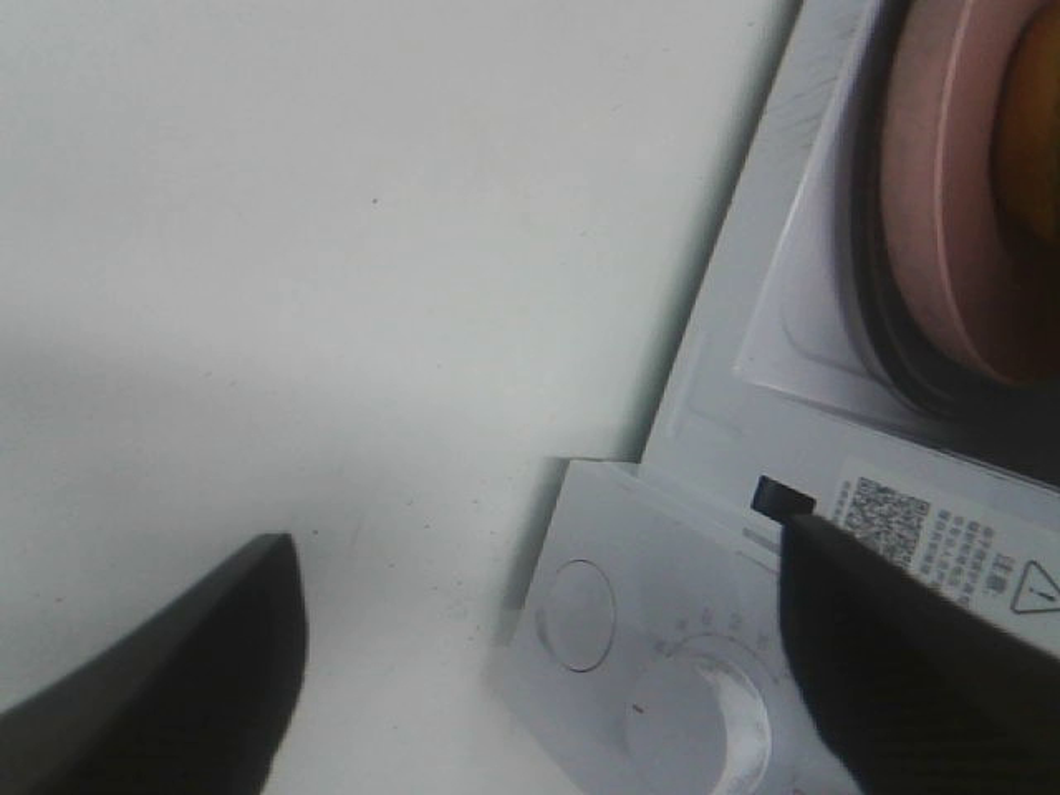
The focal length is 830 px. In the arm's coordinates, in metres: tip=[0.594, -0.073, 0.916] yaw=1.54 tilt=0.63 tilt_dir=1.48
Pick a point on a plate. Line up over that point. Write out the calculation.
Plate: at (936, 199)
Spot straight below the gripper: (210, 318)
Gap right in the image: about 0.195 m
Gap up in the image: about 0.025 m
Image right, in the arm's axes = (cos(yaw), sin(yaw)) = (cos(1.54), sin(1.54)) = (0.031, 1.000)
Image up, in the arm's axes = (-sin(yaw), cos(yaw)) = (-1.000, 0.031)
Move = gap right * image right + gap up * image up = 0.195 * (0.031, 1.000) + 0.025 * (-1.000, 0.031) = (-0.019, 0.196) m
Target = tip + move = (0.594, -0.073) + (-0.019, 0.196) = (0.575, 0.123) m
Length of the move = sqrt((-0.019)^2 + 0.196^2) = 0.197 m
Lined up before moving (within 0.02 m)? 0.197 >= 0.02, so no
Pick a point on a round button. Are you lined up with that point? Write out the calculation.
Round button: at (578, 611)
Spot straight below the gripper: (210, 318)
Gap right in the image: about 0.090 m
Gap up in the image: about -0.107 m
Image right, in the arm's axes = (cos(yaw), sin(yaw)) = (cos(1.54), sin(1.54)) = (0.031, 1.000)
Image up, in the arm's axes = (-sin(yaw), cos(yaw)) = (-1.000, 0.031)
Move = gap right * image right + gap up * image up = 0.090 * (0.031, 1.000) + (-0.107) * (-1.000, 0.031) = (0.110, 0.087) m
Target = tip + move = (0.594, -0.073) + (0.110, 0.087) = (0.704, 0.014) m
Length of the move = sqrt(0.110^2 + 0.087^2) = 0.140 m
Lined up (within 0.02 m)? 0.140 >= 0.02, so no
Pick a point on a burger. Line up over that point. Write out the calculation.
Burger: at (1037, 133)
Spot straight below the gripper: (210, 318)
Gap right in the image: about 0.276 m
Gap up in the image: about 0.040 m
Image right, in the arm's axes = (cos(yaw), sin(yaw)) = (cos(1.54), sin(1.54)) = (0.031, 1.000)
Image up, in the arm's axes = (-sin(yaw), cos(yaw)) = (-1.000, 0.031)
Move = gap right * image right + gap up * image up = 0.276 * (0.031, 1.000) + 0.040 * (-1.000, 0.031) = (-0.031, 0.277) m
Target = tip + move = (0.594, -0.073) + (-0.031, 0.277) = (0.563, 0.204) m
Length of the move = sqrt((-0.031)^2 + 0.277^2) = 0.279 m
Lined up before moving (within 0.02 m)? 0.279 >= 0.02, so no
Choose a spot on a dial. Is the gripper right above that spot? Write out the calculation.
Dial: at (696, 716)
Spot straight below the gripper: (210, 318)
Gap right in the image: about 0.077 m
Gap up in the image: about -0.093 m
Image right, in the arm's axes = (cos(yaw), sin(yaw)) = (cos(1.54), sin(1.54)) = (0.031, 1.000)
Image up, in the arm's axes = (-sin(yaw), cos(yaw)) = (-1.000, 0.031)
Move = gap right * image right + gap up * image up = 0.077 * (0.031, 1.000) + (-0.093) * (-1.000, 0.031) = (0.095, 0.074) m
Target = tip + move = (0.594, -0.073) + (0.095, 0.074) = (0.689, 0.001) m
Length of the move = sqrt(0.095^2 + 0.074^2) = 0.120 m
Lined up (within 0.02 m)? 0.120 >= 0.02, so no
